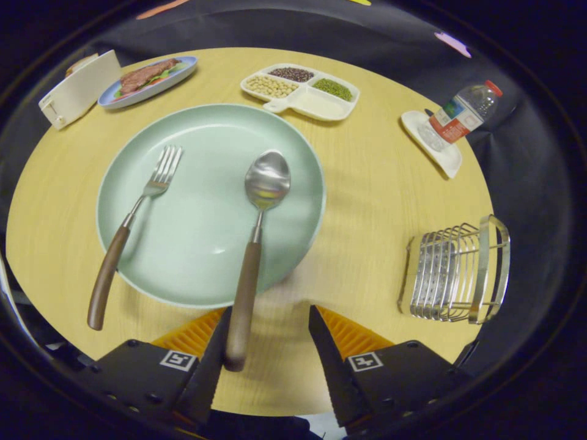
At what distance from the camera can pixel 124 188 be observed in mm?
144

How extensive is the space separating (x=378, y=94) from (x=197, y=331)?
1.642 ft

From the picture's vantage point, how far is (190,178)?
0.169 m

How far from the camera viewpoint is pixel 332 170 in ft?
0.685

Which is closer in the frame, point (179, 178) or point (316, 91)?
point (179, 178)

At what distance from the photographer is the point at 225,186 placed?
175 millimetres

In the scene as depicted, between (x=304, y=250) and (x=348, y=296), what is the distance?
0.245 feet

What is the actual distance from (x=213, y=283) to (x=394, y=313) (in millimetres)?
187

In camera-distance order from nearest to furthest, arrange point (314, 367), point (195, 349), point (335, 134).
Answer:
1. point (195, 349)
2. point (314, 367)
3. point (335, 134)

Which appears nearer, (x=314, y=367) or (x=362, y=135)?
(x=314, y=367)

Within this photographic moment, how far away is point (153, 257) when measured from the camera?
0.138 meters

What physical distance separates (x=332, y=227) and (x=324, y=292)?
71 millimetres

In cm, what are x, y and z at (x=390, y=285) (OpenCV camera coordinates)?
(10.3, 7.8, 17.8)

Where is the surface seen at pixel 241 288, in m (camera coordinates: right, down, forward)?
(-0.033, 0.052, 0.118)

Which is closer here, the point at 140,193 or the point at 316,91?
the point at 140,193

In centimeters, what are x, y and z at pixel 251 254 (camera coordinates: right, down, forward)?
(-3.0, 2.8, 13.7)

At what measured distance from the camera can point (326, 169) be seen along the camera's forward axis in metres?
0.208

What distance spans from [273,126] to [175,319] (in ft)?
0.799

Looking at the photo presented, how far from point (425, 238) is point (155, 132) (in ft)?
1.047

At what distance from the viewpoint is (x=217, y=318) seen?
0.377 feet

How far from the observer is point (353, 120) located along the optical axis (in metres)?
0.247

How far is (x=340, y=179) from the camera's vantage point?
8.15 inches

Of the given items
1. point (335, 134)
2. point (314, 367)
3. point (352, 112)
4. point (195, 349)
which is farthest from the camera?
point (352, 112)
